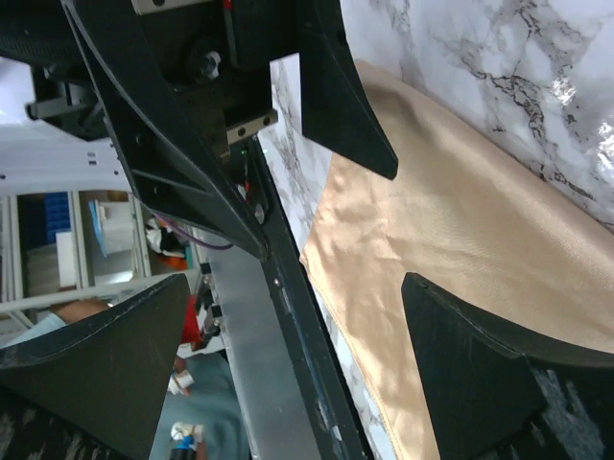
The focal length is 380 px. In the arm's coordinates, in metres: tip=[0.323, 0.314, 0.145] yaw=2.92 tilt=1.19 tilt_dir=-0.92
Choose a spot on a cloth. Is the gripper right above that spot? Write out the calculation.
Cloth: pixel (465, 219)
Going straight down, the gripper lands at: (504, 241)
Error right in the picture ≈ -0.026 m
Error up in the picture ≈ 0.007 m
Picture right, in the arm's axes = (cos(yaw), sin(yaw)) = (cos(2.92), sin(2.92)) = (-0.976, 0.220)
Picture up, in the arm's axes = (-sin(yaw), cos(yaw)) = (-0.220, -0.976)
Move = error right × picture right + error up × picture up = -0.026 × (-0.976, 0.220) + 0.007 × (-0.220, -0.976) = (0.024, -0.013) m
Goal = tip + move = (0.323, 0.314) + (0.024, -0.013) = (0.347, 0.301) m
Distance to move = √(0.024² + (-0.013)²) = 0.027 m
Lined up (within 0.02 m)? 0.027 ≥ 0.02, so no
